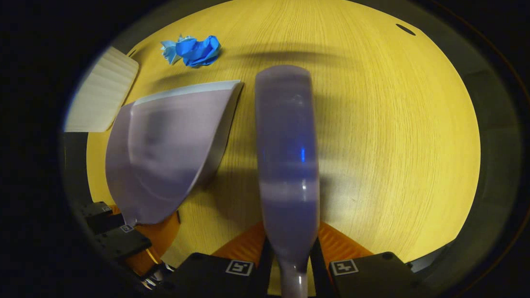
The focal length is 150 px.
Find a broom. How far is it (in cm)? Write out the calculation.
Pixel: (287, 158)
Endpoints: (260, 197), (319, 192)
Apparent size = √((319 - 260)² + (197 - 192)²) = 59 px
Real size ≈ 3.6 cm
Depth = focal length · real size / apparent size = 150 · 3.6 / 59 = 9.2 cm
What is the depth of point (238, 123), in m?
0.14
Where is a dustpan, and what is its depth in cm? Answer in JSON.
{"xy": [164, 148], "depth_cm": 14.2}
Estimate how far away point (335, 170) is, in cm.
13.2
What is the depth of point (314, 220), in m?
0.09
